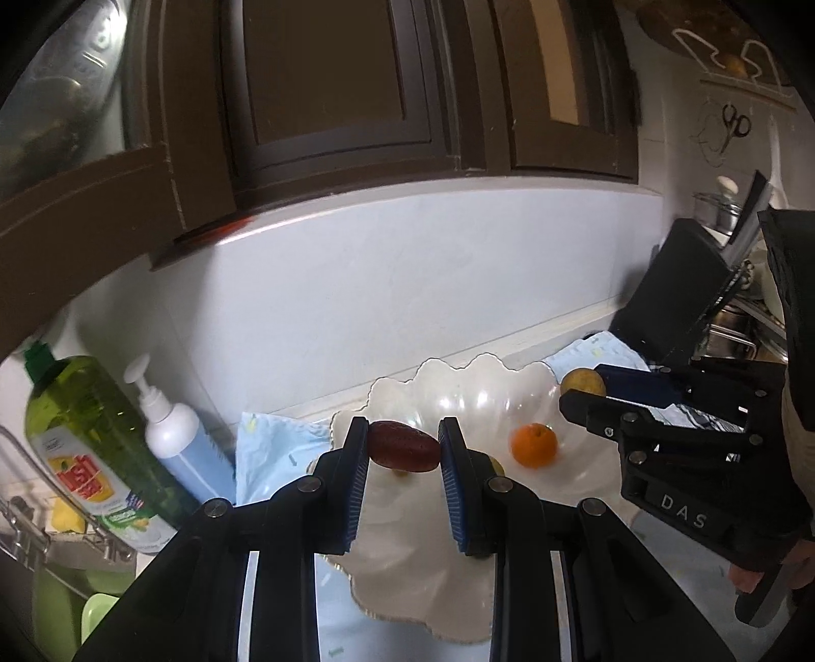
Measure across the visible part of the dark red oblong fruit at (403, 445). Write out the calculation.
Actual size: about 1.8 cm
Edges: (400, 471), (407, 424)
Size in pixels = sqrt((407 - 400)^2 + (471 - 424)^2) = 48 px
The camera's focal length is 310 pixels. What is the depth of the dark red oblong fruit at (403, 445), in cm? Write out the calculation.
Distance from the camera = focal length * actual size / size in pixels = 310 * 1.8 / 48 = 11.6 cm
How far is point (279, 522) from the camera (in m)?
0.06
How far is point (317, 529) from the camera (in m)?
0.07
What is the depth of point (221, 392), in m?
0.28
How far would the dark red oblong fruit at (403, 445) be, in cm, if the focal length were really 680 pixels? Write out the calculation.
Distance from the camera = focal length * actual size / size in pixels = 680 * 1.8 / 48 = 25.5 cm
